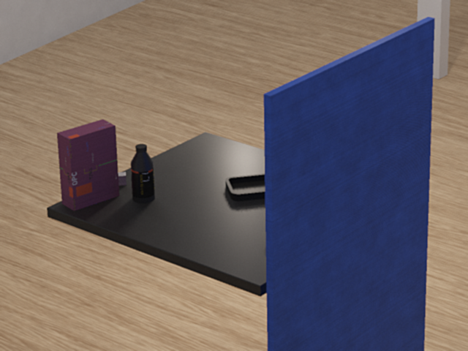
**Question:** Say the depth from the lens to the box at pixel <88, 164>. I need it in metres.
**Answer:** About 4.18 m from the camera.

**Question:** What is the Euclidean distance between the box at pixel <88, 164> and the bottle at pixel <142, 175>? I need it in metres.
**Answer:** Around 0.15 m.

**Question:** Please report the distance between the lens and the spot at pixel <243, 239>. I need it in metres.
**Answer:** It's 4.03 m away.

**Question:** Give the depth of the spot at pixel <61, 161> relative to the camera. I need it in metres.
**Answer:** It's 4.18 m away.

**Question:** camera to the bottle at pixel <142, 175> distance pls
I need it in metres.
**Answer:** The bottle at pixel <142, 175> sits about 4.20 m away.

